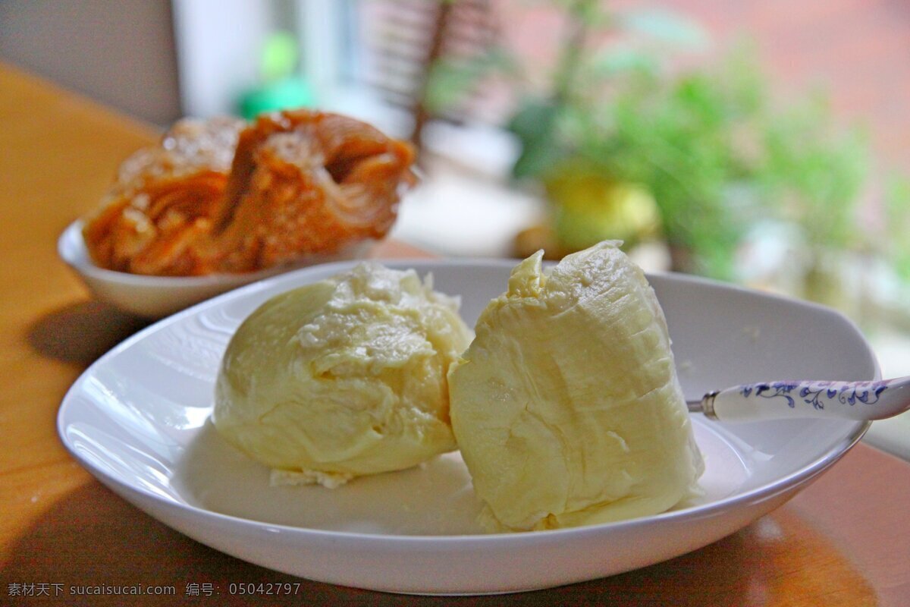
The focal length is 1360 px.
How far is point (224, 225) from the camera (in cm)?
46.4
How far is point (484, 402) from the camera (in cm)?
34.3
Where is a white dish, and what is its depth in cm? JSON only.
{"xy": [433, 496], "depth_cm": 35.7}
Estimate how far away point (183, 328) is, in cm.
41.6
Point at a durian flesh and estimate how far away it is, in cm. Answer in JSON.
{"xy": [574, 397], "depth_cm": 33.8}
